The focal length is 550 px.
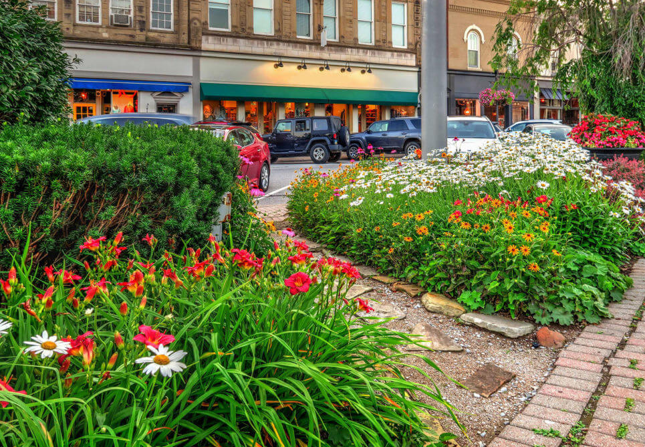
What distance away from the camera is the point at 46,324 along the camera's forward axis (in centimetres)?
216

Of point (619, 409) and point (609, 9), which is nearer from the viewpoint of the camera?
point (619, 409)

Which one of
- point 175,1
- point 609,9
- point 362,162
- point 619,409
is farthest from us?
point 175,1

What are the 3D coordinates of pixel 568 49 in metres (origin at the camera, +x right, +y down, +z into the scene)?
(6.01, -4.24, 13.43)

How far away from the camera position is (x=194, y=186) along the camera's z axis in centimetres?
346

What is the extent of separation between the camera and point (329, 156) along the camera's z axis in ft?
72.3

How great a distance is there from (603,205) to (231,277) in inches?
168

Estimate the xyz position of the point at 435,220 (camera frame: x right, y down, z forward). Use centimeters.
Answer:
(102, -3, 498)

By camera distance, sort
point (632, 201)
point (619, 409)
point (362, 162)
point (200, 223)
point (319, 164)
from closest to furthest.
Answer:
point (619, 409) → point (200, 223) → point (632, 201) → point (362, 162) → point (319, 164)

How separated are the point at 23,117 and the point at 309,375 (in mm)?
4175

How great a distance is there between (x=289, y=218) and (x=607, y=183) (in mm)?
3861

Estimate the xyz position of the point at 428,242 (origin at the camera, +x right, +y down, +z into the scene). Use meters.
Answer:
(0.93, 0.17, 4.79)

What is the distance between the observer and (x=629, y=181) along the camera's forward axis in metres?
6.60

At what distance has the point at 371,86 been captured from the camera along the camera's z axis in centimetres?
2992

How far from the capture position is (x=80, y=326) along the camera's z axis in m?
2.27

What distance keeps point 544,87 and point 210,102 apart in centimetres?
2287

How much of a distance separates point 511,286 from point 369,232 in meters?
1.67

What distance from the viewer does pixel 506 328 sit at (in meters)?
3.93

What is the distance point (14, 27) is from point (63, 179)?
109 inches

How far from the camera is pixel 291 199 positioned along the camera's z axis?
788 centimetres

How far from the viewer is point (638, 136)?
9279 millimetres

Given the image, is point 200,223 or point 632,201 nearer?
point 200,223
